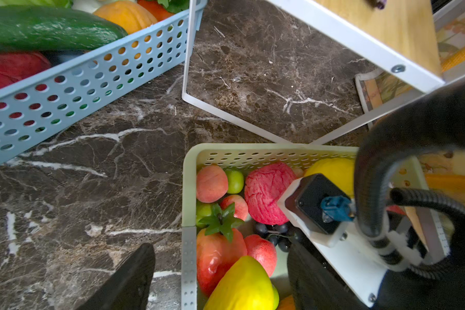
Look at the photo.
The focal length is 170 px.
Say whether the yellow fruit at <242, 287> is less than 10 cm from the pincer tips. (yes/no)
Yes.

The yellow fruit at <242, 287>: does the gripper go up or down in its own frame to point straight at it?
Down.

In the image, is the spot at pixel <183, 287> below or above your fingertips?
Below.

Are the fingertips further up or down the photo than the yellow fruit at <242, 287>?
Up.

